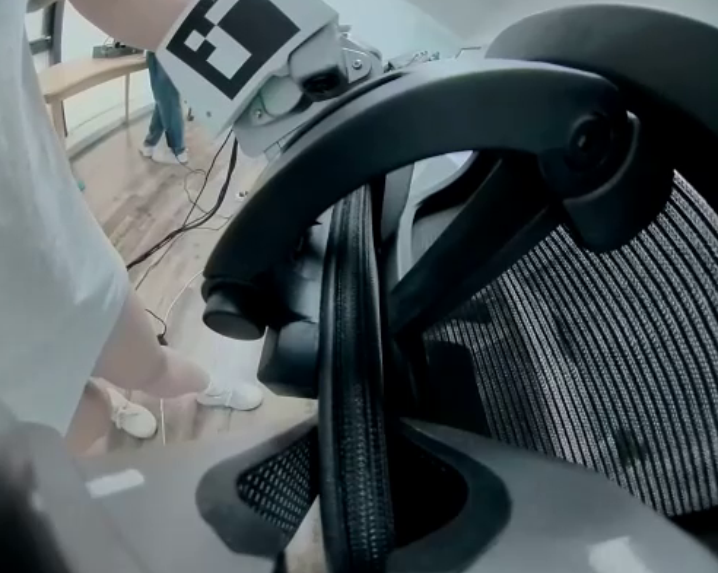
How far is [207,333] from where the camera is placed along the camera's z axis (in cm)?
93.1

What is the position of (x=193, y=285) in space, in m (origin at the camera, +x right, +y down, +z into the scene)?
(-0.882, -0.025, 1.019)

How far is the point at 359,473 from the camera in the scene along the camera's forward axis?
61 mm

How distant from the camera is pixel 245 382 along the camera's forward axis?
2.875 ft

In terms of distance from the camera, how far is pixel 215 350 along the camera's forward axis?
0.904 meters

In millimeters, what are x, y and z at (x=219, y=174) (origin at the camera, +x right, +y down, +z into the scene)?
(-1129, -941, 1552)

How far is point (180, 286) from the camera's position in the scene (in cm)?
97.5

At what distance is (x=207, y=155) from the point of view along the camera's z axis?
155.9 centimetres

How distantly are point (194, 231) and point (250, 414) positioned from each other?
1.131 metres

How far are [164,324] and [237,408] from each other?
53.1cm

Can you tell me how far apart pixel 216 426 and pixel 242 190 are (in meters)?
1.628

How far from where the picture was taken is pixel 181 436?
0.618m

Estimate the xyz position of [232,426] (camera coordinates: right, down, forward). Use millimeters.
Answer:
(-543, 583, 747)

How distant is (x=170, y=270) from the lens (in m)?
0.983

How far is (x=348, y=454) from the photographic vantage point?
65 mm
